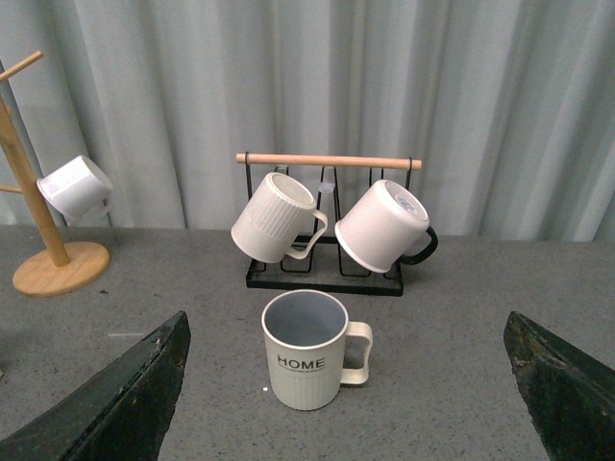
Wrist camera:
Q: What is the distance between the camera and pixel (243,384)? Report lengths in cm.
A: Around 41.8 centimetres.
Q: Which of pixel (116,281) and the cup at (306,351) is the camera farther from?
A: Pixel (116,281), I'd say.
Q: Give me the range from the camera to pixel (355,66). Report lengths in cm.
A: 58.9 centimetres or so.
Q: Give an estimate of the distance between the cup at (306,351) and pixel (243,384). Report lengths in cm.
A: Approximately 12.3 centimetres.
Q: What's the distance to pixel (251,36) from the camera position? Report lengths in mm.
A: Estimated at 542 millimetres.
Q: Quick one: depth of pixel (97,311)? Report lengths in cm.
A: Estimated at 51.8 centimetres.
